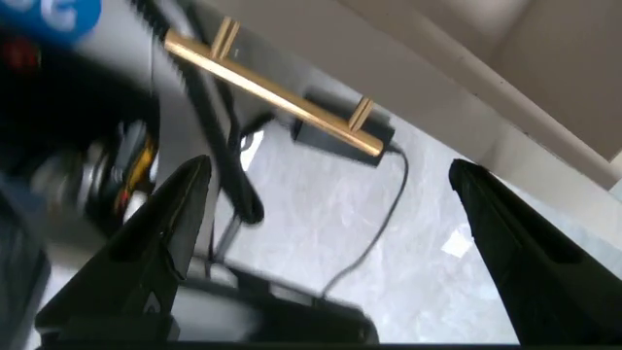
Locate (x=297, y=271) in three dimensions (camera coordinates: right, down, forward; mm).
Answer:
(-34, 264, 854)

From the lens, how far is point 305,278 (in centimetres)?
87.4

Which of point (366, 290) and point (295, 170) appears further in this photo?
point (366, 290)

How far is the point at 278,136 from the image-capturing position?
656 mm

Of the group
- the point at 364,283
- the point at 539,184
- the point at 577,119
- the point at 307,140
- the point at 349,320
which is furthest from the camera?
the point at 364,283

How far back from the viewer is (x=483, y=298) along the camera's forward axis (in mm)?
1010

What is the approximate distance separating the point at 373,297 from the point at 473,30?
2.746 feet

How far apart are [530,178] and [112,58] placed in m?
0.394

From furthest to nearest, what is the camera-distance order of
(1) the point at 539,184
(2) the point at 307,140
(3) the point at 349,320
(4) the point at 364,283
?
(4) the point at 364,283
(2) the point at 307,140
(3) the point at 349,320
(1) the point at 539,184

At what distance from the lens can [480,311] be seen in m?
1.043

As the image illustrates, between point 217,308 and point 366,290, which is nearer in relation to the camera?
point 217,308

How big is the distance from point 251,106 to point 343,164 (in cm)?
23.7

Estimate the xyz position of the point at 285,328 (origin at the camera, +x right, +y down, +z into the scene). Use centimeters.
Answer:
(-2.0, 12.4, 25.3)

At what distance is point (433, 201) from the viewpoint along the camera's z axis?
0.795m

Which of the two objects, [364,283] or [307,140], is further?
[364,283]

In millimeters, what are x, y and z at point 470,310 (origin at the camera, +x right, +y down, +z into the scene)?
(522, 448, 1033)

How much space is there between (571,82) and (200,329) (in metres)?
0.315

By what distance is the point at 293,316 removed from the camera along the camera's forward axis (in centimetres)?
25.5

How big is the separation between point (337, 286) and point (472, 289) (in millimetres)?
431

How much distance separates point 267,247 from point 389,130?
0.409 meters

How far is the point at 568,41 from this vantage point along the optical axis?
225 millimetres

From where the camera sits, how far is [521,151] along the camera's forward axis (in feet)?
0.455

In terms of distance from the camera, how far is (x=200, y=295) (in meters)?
0.232
